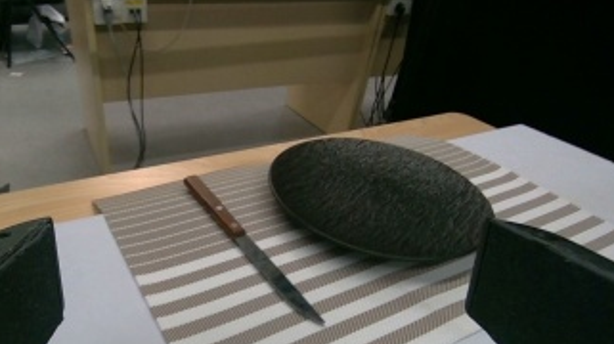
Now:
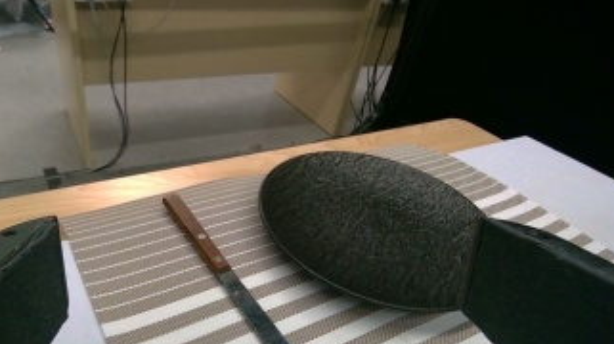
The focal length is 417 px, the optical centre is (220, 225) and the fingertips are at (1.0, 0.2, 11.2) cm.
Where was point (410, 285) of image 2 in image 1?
[406, 243]
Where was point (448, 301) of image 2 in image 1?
[440, 252]
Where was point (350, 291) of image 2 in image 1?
[354, 246]
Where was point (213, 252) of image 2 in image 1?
[230, 220]
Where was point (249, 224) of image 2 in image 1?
[261, 199]
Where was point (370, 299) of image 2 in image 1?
[369, 251]
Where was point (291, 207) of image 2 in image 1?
[298, 184]
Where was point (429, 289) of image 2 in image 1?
[423, 245]
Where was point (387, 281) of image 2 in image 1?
[385, 241]
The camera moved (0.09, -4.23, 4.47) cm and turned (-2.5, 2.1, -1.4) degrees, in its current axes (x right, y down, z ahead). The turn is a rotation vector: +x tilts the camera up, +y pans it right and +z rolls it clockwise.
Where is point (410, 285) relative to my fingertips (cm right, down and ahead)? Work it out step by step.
Same point in image 1: (406, 243)
Lens distortion: small
Corrected for the turn = (406, 243) rotated by (2.5, -2.1, 1.4) degrees = (387, 229)
Parallax in y = 229 - 285 = -56 px
Pixels from centre = 229 - 225 = 4 px
Depth = (focal length * move down - pixels from centre * move ahead) / parallax = (417 * (-4.23) - 4 * 4.47) / (-56) = (-1763.91 - 17.88) / (-56) = -1781.79 / (-56) = 31.8 cm
Right of the camera = (x - centre x) * depth / focal length = (410 - 220) * 31.8 / 417 = 14.5 cm
Down from the camera = (y - centre y) * depth / focal length = (285 - 225) * 31.8 / 417 = 4.6 cm
From the fingertips = (right, down, depth) - fingertips = (14.5, 4.6, 31.8) - (1.0, 0.2, 11.2) = (13.5, 4.4, 20.6) cm
Between the fingers? no
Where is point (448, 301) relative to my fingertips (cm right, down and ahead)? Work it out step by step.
Same point in image 1: (440, 252)
Lens distortion: small
Corrected for the turn = (440, 252) rotated by (2.5, -2.1, 1.4) degrees = (420, 239)
Parallax in y = 239 - 301 = -62 px
Pixels from centre = 239 - 225 = 14 px
Depth = (focal length * move down - pixels from centre * move ahead) / parallax = (417 * (-4.23) - 14 * 4.47) / (-62) = (-1763.91 - 62.58) / (-62) = -1826.49 / (-62) = 29.5 cm
Right of the camera: about 16.4 cm
Down from the camera: about 5.4 cm
From the fingertips = (right, down, depth) - fingertips = (16.4, 5.4, 29.5) - (1.0, 0.2, 11.2) = (15.4, 5.2, 18.3) cm
Between the fingers? no
